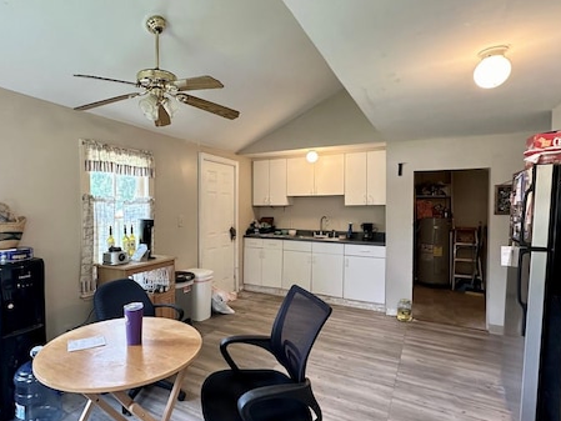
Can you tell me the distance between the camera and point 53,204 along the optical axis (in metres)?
2.56

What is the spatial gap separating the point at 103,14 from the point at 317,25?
4.54 feet

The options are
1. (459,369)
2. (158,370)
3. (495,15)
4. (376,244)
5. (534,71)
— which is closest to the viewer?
(158,370)

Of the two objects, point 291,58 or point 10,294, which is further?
point 291,58

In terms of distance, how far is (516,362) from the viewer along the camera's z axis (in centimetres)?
246

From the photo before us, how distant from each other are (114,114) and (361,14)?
2490mm

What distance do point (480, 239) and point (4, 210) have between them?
21.7 ft

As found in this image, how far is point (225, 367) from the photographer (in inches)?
111

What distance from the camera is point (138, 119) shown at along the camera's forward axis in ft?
10.9

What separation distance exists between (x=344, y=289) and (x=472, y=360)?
1.82m

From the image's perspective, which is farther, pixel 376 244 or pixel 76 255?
pixel 376 244

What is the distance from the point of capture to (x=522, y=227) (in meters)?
2.41

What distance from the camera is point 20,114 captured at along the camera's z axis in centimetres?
232

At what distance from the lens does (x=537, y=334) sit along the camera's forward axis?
7.17 feet

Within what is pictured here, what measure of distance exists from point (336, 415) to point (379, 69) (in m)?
2.47

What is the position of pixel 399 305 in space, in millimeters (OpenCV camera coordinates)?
(1510, 1265, 4493)

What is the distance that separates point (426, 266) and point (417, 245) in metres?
0.41

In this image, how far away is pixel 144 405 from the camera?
222 cm

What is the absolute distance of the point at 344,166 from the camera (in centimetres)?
515

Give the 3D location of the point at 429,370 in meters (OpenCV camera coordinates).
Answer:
(1.29, 1.44, 3.08)

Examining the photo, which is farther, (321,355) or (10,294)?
(321,355)

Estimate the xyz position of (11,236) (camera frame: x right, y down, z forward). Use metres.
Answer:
(-2.01, 0.20, 2.11)

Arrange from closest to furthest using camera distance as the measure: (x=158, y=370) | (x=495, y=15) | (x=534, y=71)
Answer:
(x=158, y=370), (x=495, y=15), (x=534, y=71)
